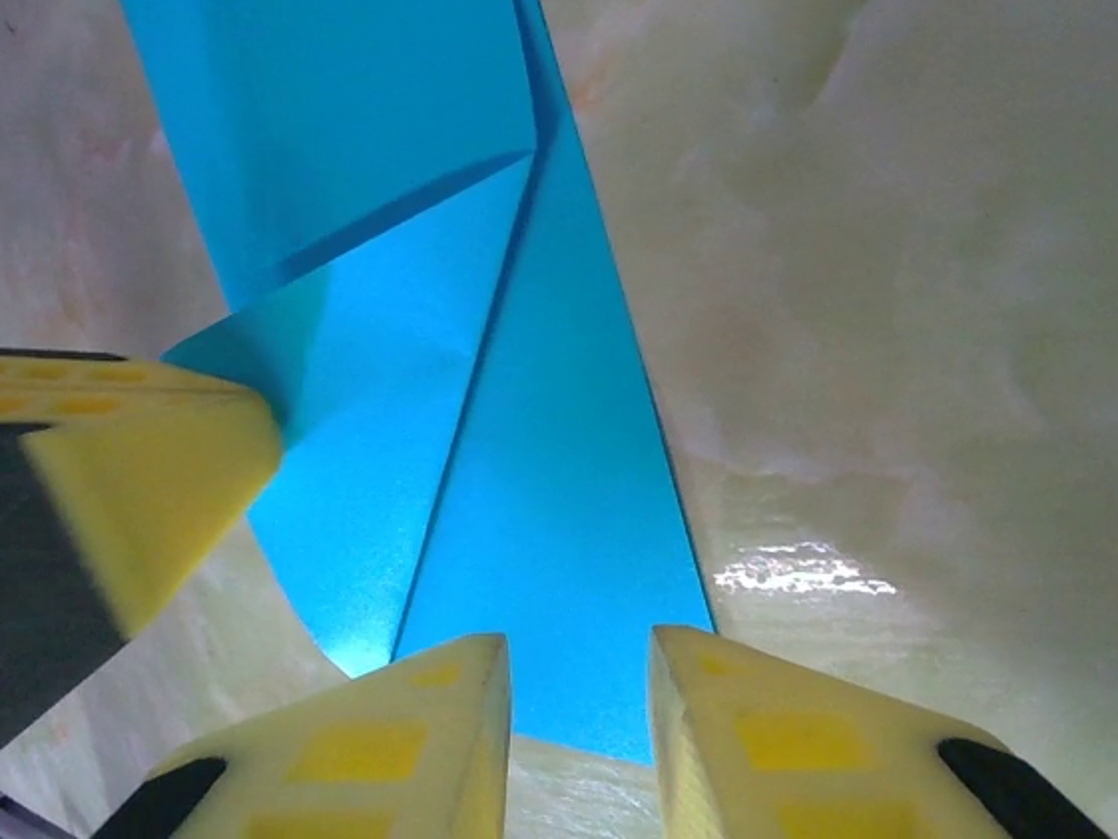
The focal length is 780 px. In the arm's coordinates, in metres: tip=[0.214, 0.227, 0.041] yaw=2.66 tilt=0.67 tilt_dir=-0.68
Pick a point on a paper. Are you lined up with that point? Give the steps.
Paper: pixel (343, 42)
Spot straight below the gripper: (701, 554)
Error right in the image ~ -0.067 m
Error up in the image ~ 0.076 m
Image right, in the arm's axes = (cos(yaw), sin(yaw)) = (cos(2.66), sin(2.66)) = (-0.886, 0.463)
Image up, in the arm's axes = (-sin(yaw), cos(yaw)) = (-0.463, -0.886)
Move = error right * image right + error up * image up = -0.067 * (-0.886, 0.463) + 0.076 * (-0.463, -0.886) = (0.024, -0.098) m
Target = tip + move = (0.214, 0.227) + (0.024, -0.098) = (0.238, 0.129) m
Distance to move = sqrt(0.024**2 + (-0.098)**2) = 0.101 m
Lined up (within 0.02 m)? 0.101 >= 0.02, so no
